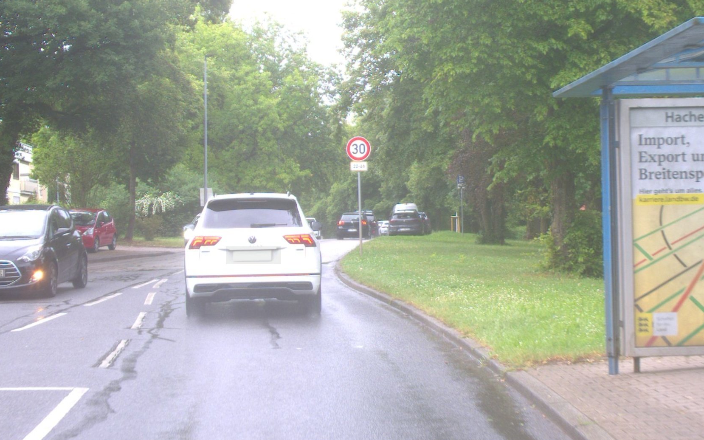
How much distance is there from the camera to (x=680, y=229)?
11328mm

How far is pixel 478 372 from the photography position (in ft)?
42.1

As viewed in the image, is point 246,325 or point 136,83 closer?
point 246,325

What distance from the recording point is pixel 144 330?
1706 cm

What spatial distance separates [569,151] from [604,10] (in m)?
2.68

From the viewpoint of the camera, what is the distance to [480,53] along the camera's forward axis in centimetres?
2306

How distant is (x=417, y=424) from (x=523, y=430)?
74 centimetres

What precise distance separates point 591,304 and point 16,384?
27.1 ft

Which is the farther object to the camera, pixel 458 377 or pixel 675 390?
pixel 458 377

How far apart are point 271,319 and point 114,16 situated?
2546 centimetres

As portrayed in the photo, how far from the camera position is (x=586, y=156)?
82.2 ft

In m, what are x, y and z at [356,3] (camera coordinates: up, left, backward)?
(8.72, -0.18, -58.92)

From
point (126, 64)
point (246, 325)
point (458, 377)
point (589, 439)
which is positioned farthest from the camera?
point (126, 64)

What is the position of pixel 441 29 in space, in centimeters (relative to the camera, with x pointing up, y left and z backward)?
(299, -141, -2298)

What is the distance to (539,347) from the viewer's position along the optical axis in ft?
42.0

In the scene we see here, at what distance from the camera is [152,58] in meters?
42.9

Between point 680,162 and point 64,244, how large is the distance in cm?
1604

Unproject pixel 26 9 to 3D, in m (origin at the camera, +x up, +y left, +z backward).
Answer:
(5.89, 9.15, -40.97)

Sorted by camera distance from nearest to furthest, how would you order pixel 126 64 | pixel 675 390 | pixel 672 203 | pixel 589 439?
pixel 589 439, pixel 675 390, pixel 672 203, pixel 126 64

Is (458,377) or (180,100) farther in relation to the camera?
(180,100)

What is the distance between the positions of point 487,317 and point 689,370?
480 centimetres

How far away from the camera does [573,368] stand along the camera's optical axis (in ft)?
39.6

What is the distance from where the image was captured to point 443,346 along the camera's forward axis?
48.8 ft
